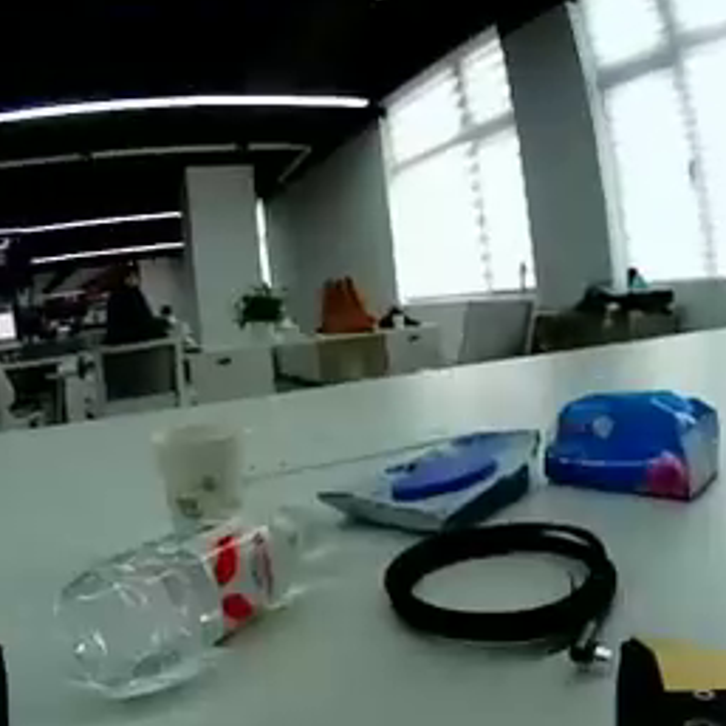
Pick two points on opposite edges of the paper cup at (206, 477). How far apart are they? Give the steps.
Physical size: about 5.7 cm
Endpoints: (162, 477), (241, 477)
Size in the image = 241 - 162 = 79 px
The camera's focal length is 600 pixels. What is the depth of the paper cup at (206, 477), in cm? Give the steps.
Distance from the camera = focal length * physical size / size in the image = 600 * 5.7 / 79 = 43.3 cm
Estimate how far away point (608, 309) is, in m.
2.735
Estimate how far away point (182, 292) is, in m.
5.794
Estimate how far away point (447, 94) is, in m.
4.323
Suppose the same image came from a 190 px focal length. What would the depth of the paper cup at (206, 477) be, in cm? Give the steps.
Distance from the camera = focal length * physical size / size in the image = 190 * 5.7 / 79 = 13.7 cm
